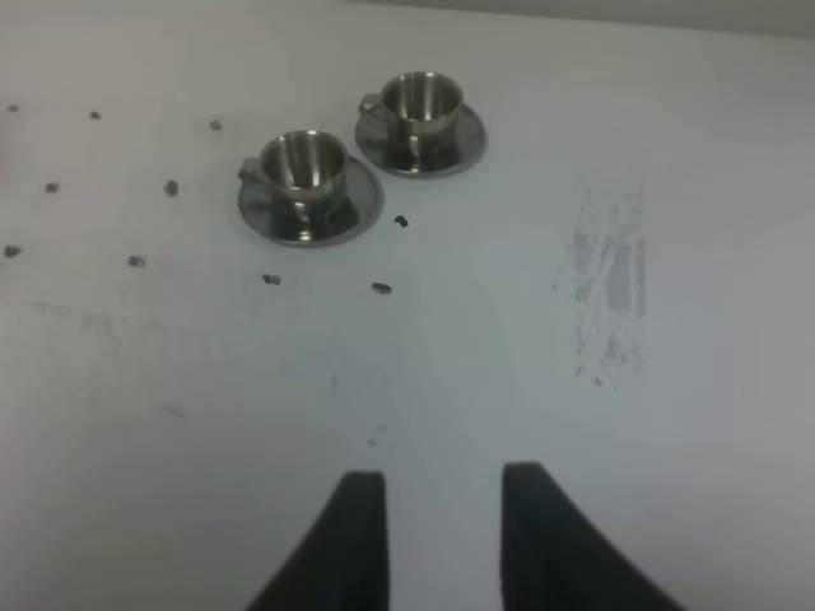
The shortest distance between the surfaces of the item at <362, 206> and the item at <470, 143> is 0.6 inches.
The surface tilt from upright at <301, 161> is 39 deg.
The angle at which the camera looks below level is 49 deg.
